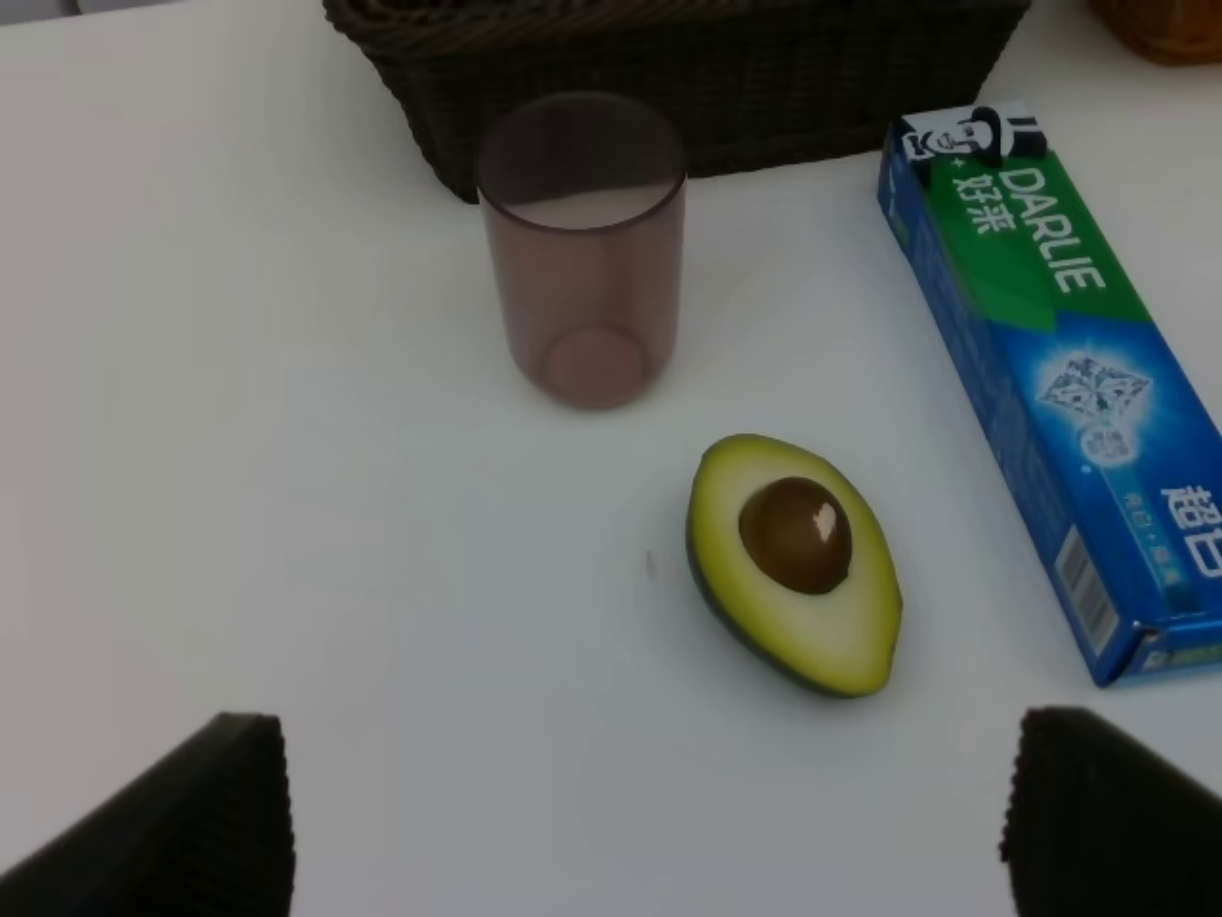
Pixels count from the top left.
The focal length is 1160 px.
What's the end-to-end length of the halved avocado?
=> 0.087 metres
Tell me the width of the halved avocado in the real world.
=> 0.058 metres
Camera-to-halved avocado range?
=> 0.347 metres
